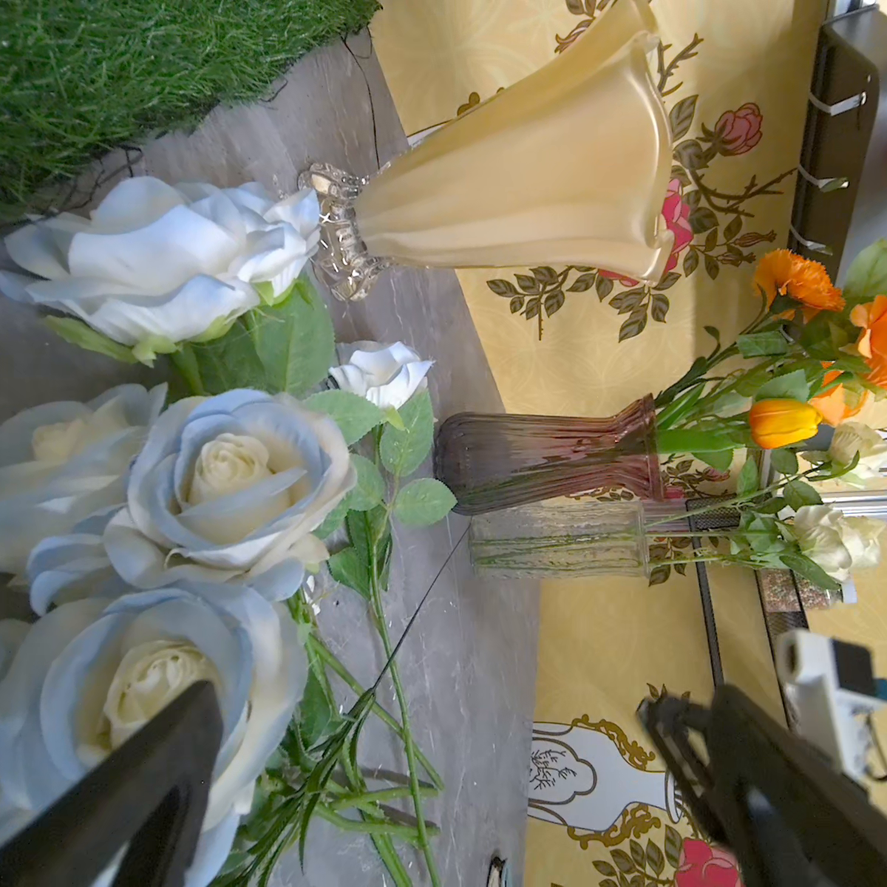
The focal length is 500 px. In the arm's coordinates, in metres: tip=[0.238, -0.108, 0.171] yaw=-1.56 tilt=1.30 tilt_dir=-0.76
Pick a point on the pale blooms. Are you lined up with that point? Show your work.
Pale blooms: pixel (171, 676)
Going straight down, the gripper lands at: (60, 674)
Offset right in the picture: about 0.016 m
Offset up in the picture: about -0.002 m
Picture right, in the arm's axes = (cos(yaw), sin(yaw)) = (cos(-1.56), sin(-1.56)) = (0.011, -1.000)
Picture up, in the arm's axes = (-sin(yaw), cos(yaw)) = (1.000, 0.011)
Move = offset right * picture right + offset up * picture up = 0.016 * (0.011, -1.000) + (-0.002) * (1.000, 0.011) = (-0.002, -0.016) m
Target = tip + move = (0.238, -0.108) + (-0.002, -0.016) = (0.236, -0.124) m
Distance to move = sqrt((-0.002)^2 + (-0.016)^2) = 0.016 m
Lined up (within 0.02 m)? 0.016 < 0.02, so yes
